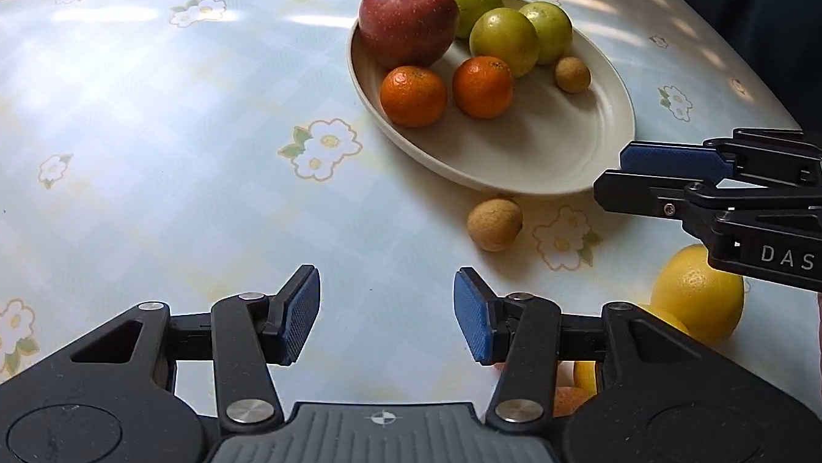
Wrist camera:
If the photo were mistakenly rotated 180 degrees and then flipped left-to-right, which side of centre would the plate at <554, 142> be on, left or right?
Right.

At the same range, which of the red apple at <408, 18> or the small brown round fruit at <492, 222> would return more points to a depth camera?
The red apple.

